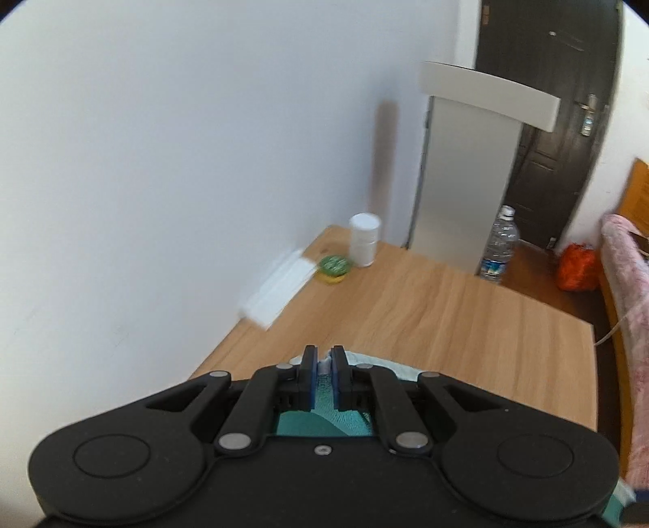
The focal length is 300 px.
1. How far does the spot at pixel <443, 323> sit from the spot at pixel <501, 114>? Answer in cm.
Around 34.1 centimetres.
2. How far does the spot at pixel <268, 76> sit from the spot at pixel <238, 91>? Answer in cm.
Around 4.5 centimetres.
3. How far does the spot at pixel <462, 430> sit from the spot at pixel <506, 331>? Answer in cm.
Around 35.5 centimetres.
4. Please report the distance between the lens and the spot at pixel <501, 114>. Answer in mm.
Around 374 millimetres.
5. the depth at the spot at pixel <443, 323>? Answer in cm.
Around 36.2 centimetres.
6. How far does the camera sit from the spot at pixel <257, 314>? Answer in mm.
Around 363 millimetres.
